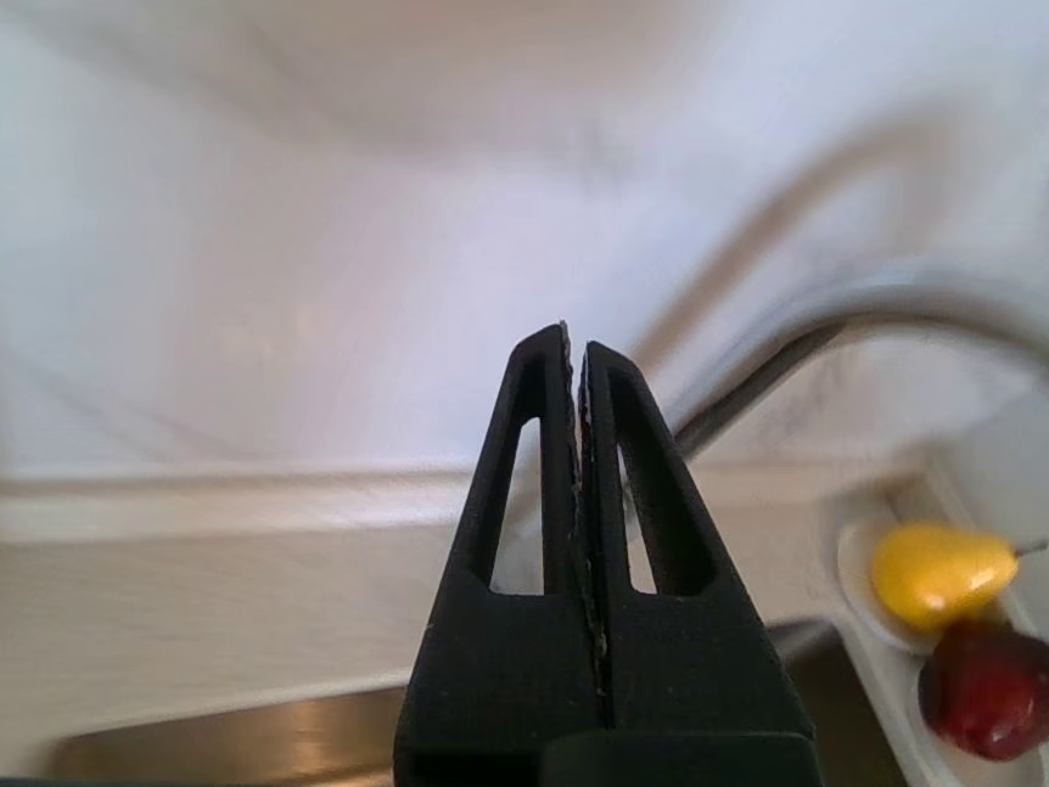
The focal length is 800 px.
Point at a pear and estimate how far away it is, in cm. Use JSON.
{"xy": [941, 574], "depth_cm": 54.8}
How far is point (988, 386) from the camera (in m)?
0.559
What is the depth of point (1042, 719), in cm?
49.7
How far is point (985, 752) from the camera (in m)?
0.508
